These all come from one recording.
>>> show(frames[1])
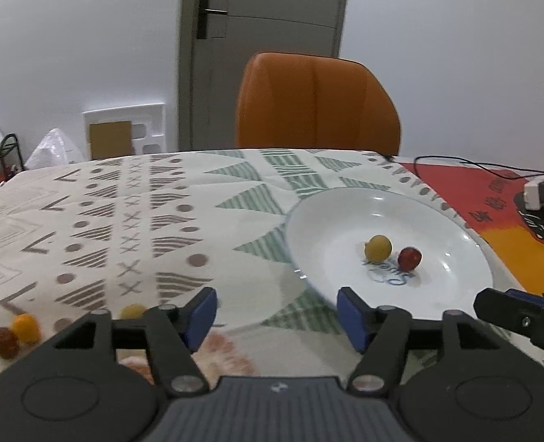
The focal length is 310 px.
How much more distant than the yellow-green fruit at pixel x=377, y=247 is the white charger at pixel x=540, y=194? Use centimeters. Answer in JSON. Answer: {"result_cm": 15.7}
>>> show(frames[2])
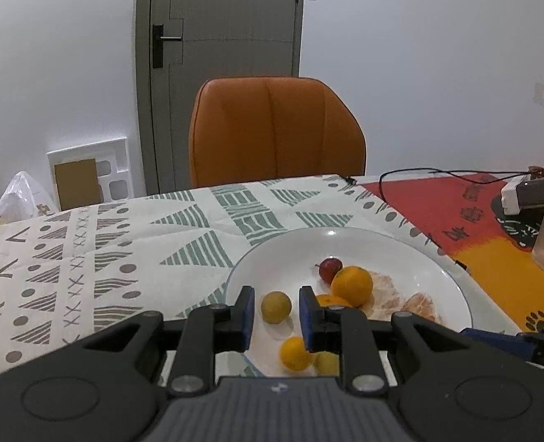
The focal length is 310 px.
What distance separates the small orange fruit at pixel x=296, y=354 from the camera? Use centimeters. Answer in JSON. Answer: {"result_cm": 18.8}
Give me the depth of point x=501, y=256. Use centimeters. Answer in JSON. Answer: {"result_cm": 35.3}
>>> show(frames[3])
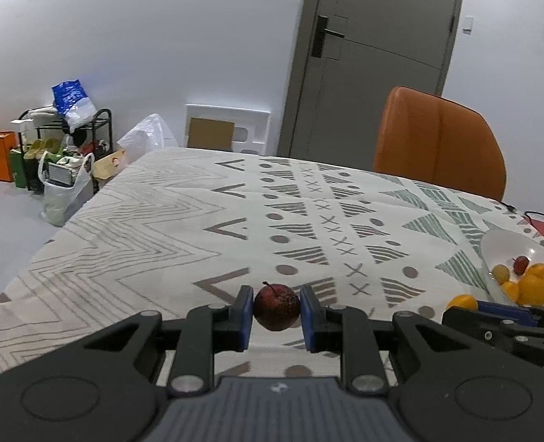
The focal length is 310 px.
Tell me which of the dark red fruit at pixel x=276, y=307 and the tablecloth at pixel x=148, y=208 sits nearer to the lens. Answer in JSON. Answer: {"result": "dark red fruit"}
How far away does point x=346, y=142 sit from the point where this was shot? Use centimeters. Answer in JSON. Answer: {"result_cm": 167.6}
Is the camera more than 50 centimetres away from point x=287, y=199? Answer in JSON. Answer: {"result": false}
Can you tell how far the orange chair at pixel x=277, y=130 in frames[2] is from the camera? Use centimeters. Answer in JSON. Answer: {"result_cm": 76.5}
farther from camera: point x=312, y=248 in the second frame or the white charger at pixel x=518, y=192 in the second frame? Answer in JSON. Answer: {"result": "white charger at pixel x=518, y=192 in the second frame"}
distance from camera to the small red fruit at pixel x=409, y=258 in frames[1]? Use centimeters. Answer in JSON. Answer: {"result_cm": 27.2}
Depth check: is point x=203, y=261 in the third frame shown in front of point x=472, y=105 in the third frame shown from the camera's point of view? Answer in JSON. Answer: {"result": true}
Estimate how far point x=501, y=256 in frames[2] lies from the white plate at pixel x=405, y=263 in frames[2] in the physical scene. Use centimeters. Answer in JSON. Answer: {"result_cm": 20.6}
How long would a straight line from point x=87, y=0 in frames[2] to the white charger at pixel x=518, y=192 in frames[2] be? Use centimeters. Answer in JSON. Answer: {"result_cm": 179.0}
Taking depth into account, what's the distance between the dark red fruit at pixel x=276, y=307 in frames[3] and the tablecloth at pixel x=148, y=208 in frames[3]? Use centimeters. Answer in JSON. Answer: {"result_cm": 23.6}
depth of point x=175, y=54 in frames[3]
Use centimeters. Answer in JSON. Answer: {"result_cm": 141.1}
